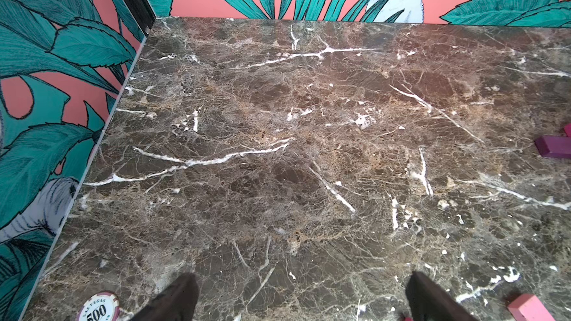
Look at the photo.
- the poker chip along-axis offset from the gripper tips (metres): 0.073
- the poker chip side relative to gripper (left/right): left
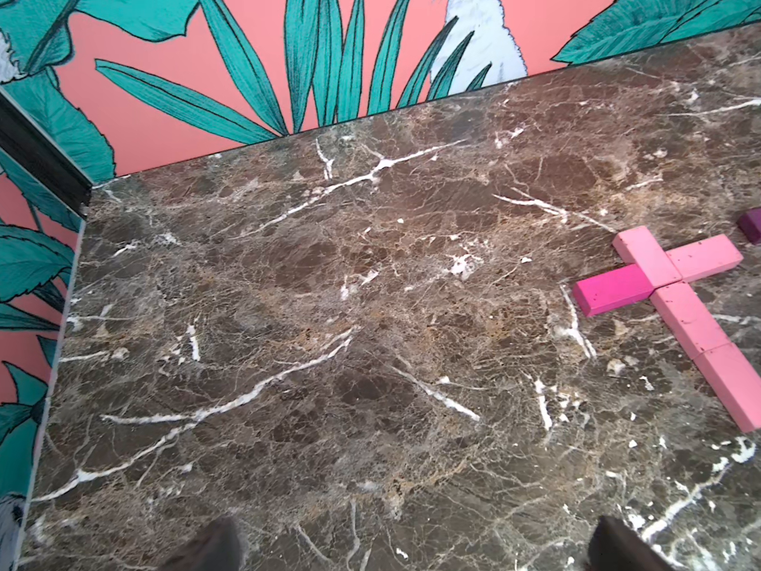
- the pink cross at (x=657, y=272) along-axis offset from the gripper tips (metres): 0.256
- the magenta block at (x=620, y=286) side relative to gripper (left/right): right
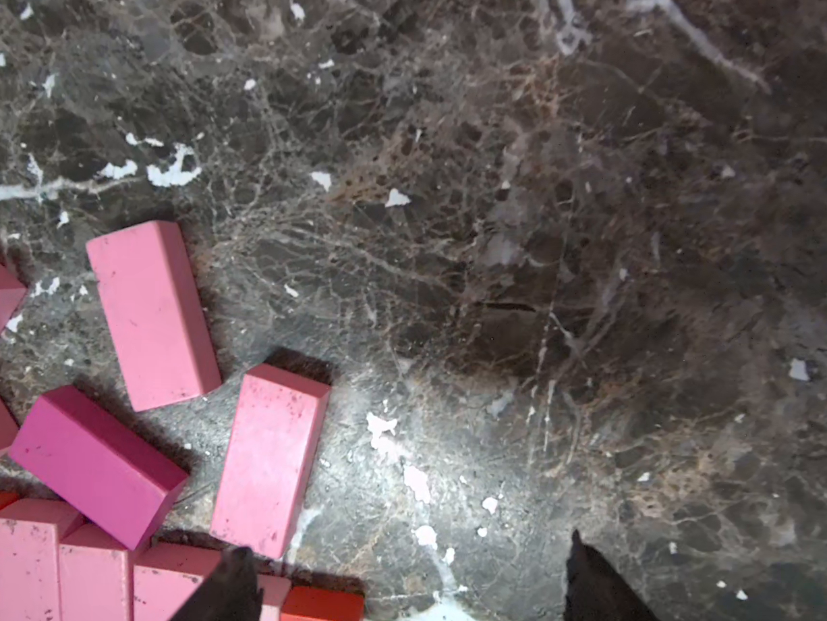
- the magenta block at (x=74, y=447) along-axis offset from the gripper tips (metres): 0.069
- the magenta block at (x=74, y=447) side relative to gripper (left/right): left
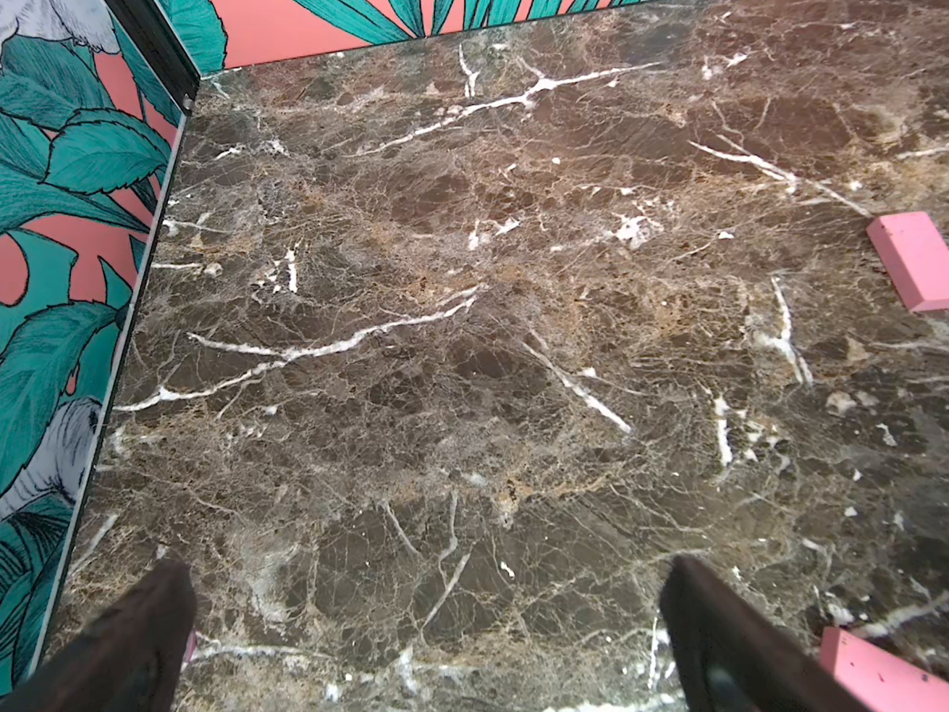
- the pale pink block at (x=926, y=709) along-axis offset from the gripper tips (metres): 0.056
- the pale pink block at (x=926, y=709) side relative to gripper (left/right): right
